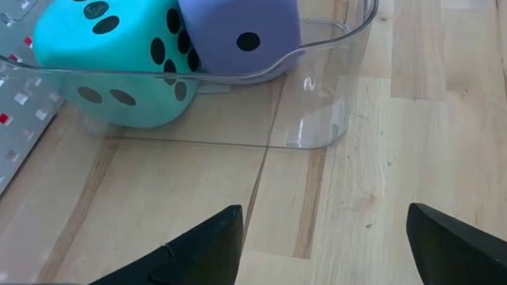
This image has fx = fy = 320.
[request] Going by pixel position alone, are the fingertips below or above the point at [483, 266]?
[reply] above
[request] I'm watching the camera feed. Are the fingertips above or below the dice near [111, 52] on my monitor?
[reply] below
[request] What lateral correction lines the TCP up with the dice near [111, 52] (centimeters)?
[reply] left 12 cm
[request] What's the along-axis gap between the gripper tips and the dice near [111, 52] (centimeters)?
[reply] 11 cm
